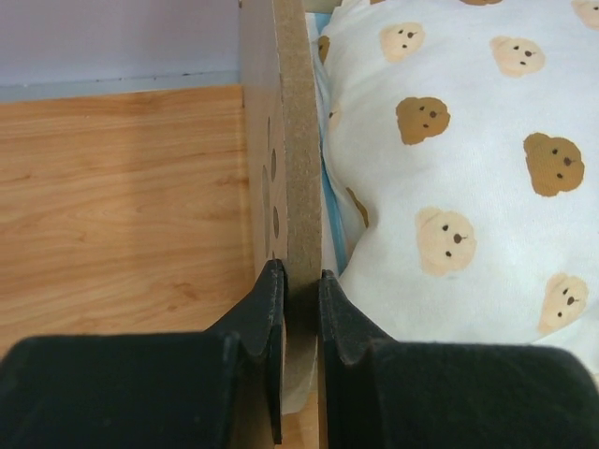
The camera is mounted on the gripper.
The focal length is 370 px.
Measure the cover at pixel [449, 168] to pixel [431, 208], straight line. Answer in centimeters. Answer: 2.7 centimeters
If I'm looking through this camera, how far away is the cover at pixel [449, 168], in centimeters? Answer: 21.6 centimeters
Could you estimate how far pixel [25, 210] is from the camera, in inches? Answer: 13.7 inches
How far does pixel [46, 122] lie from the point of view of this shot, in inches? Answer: 15.2 inches
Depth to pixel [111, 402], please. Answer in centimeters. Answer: 3.0 centimeters
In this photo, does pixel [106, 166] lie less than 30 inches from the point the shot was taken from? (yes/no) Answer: yes
